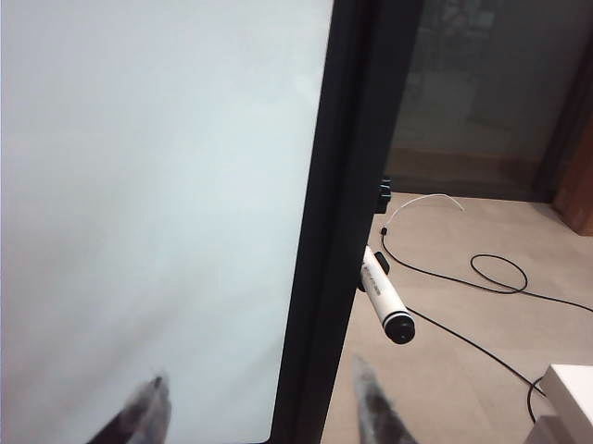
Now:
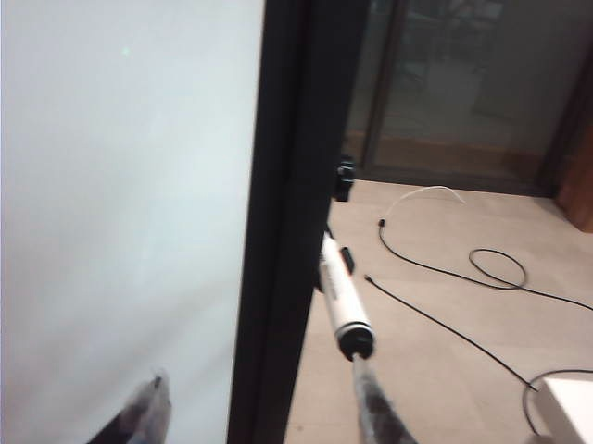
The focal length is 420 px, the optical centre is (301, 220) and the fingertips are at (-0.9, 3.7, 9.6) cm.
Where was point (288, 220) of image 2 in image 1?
[339, 230]
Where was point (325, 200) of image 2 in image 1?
[370, 212]
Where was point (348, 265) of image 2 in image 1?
[384, 267]
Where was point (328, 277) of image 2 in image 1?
[370, 277]
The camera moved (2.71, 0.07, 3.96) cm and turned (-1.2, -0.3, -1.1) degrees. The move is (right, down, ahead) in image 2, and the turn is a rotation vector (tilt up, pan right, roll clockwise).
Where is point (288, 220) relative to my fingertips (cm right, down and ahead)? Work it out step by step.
Match in image 1: (339, 230)
Lens distortion: small
With the camera's turn undone = (339, 230) rotated by (1.2, 0.3, 1.1) degrees = (341, 222)
Shift in x = 341 - 288 = 53 px
Pixels from centre = 341 - 301 = 40 px
Depth = (focal length × move right - pixels from centre × move ahead) / shift = (420 × 2.71 - 40 × 3.96) / 53 = (1138.2 - 158.4) / 53 = 979.8 / 53 = 18.5 cm
Right of the camera = (x - centre x) × depth / focal length = (288 - 301) × 18.5 / 420 = -0.6 cm
Down from the camera = (y - centre y) × depth / focal length = (220 - 220) × 18.5 / 420 = 0.0 cm
From the fingertips = (right, down, depth) - fingertips = (-0.6, 0.0, 18.5) - (-0.9, 3.7, 9.6) = (0.3, -3.7, 8.9) cm
Is that point where the fingertips would close? no
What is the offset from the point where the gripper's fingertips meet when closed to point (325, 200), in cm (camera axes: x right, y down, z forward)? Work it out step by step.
Match in image 1: (370, 212)
Lens distortion: small
With the camera's turn undone = (370, 212) rotated by (1.2, 0.3, 1.1) degrees = (373, 205)
Shift in x = 373 - 325 = 48 px
Pixels from centre = 373 - 301 = 72 px
Depth = (focal length × move right - pixels from centre × move ahead) / shift = (420 × 2.71 - 72 × 3.96) / 48 = (1138.2 - 285.12) / 48 = 853.08 / 48 = 17.8 cm
Right of the camera = (x - centre x) × depth / focal length = (325 - 301) × 17.8 / 420 = 1.0 cm
Down from the camera = (y - centre y) × depth / focal length = (200 - 220) × 17.8 / 420 = -0.8 cm
From the fingertips = (right, down, depth) - fingertips = (1.0, -0.8, 17.8) - (-0.9, 3.7, 9.6) = (1.9, -4.5, 8.2) cm
Is that point where the fingertips would close? no
